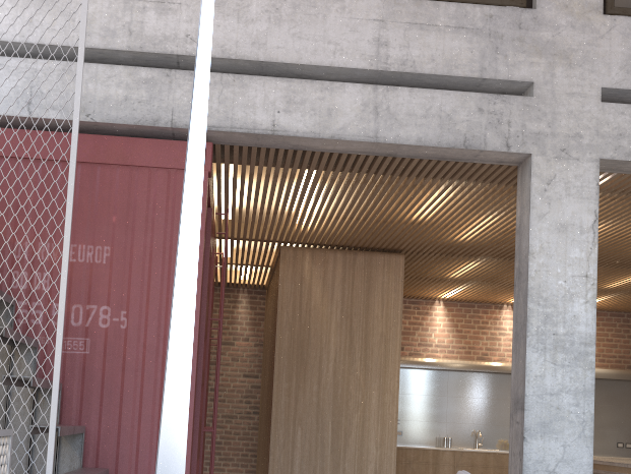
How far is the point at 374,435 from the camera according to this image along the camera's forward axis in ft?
33.6

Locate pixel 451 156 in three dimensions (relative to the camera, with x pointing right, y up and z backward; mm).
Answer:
(1052, 615, -7072)

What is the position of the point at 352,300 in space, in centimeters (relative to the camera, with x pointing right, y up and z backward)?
(43, -75, -1053)

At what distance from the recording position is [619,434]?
1413cm

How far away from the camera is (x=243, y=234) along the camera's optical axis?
1031 cm

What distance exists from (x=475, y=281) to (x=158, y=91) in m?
7.09

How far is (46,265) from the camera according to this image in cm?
651

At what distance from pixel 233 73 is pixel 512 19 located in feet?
7.16

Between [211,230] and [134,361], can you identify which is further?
[211,230]

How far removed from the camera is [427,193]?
27.3ft

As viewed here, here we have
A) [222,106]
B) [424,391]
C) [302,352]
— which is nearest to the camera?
[222,106]

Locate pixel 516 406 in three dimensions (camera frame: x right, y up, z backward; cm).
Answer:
(152, -128, -670)

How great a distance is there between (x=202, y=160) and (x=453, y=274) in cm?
978

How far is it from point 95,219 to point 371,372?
4727 mm

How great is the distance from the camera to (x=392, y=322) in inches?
414

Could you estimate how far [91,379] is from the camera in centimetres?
637

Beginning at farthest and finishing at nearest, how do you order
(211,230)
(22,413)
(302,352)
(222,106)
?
(302,352)
(211,230)
(222,106)
(22,413)

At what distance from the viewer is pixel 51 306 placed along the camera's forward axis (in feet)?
21.2

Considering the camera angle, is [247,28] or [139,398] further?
[247,28]

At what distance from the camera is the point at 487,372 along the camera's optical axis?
14116mm

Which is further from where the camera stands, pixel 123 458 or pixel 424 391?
pixel 424 391

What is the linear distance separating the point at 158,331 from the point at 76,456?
1070 millimetres

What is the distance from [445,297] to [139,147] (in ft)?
27.9
